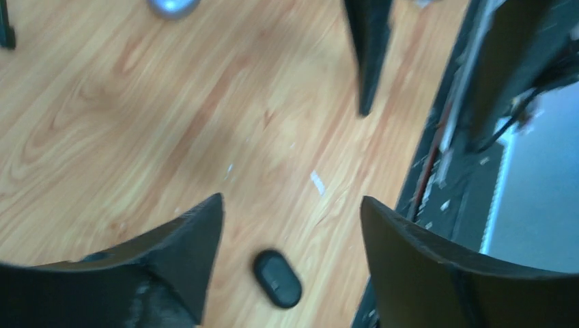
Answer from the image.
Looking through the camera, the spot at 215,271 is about 30.5cm away.
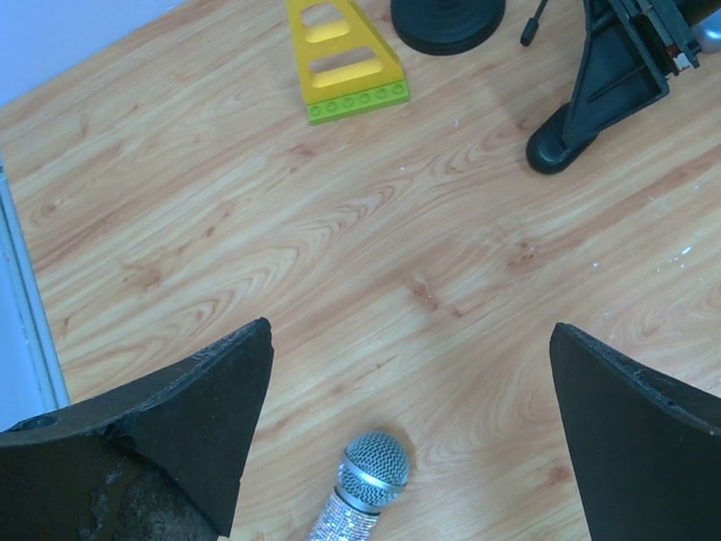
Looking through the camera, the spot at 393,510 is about 36.4cm away.
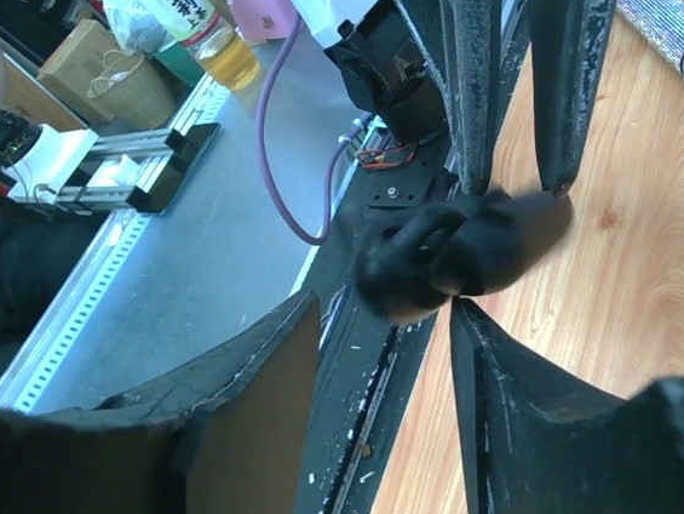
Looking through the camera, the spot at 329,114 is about 65.6cm away.
